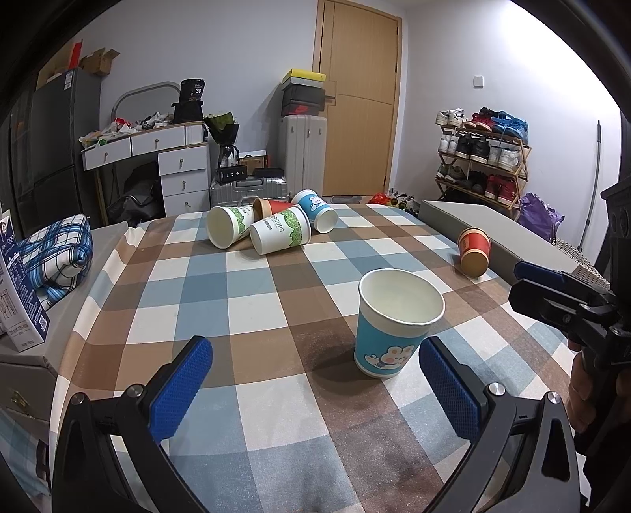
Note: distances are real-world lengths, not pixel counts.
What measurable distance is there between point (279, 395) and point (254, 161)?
57.91 inches

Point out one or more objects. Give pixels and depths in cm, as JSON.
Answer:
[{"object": "checked tablecloth", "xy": [276, 347], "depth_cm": 22.8}, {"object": "grey box", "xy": [501, 233], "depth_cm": 44.8}]

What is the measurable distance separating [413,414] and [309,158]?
164.6 centimetres

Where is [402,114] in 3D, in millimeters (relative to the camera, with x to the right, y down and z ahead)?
(878, -1584, 1989)

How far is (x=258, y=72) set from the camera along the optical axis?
4.698 feet

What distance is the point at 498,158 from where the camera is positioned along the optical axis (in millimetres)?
999

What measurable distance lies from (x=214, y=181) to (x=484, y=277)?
1431 millimetres

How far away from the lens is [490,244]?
0.41 m

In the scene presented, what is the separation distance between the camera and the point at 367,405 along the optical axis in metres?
0.18

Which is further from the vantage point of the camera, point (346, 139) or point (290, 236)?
point (346, 139)

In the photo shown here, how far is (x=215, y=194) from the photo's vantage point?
4.184 feet

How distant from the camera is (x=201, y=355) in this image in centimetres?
9.6

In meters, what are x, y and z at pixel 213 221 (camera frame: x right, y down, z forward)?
(-0.174, -0.082, 0.381)

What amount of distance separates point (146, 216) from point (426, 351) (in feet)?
6.08

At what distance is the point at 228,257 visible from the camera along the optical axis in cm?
37.0

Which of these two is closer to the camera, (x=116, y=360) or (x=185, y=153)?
(x=116, y=360)

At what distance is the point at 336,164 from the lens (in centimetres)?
211.0

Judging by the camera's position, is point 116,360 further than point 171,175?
No
